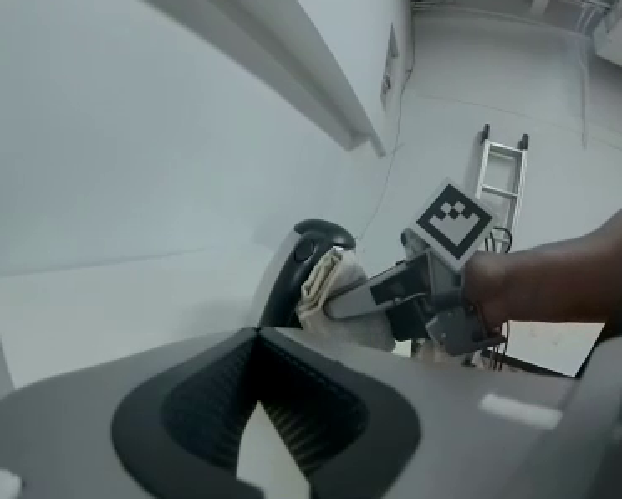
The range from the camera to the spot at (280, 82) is 27.6 in.
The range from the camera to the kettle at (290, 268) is 10.5 in.
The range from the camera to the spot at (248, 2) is 17.0 in.
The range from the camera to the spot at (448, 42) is 68.3 in.
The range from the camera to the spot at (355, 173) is 67.6 in.
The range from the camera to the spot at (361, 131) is 59.0 in.
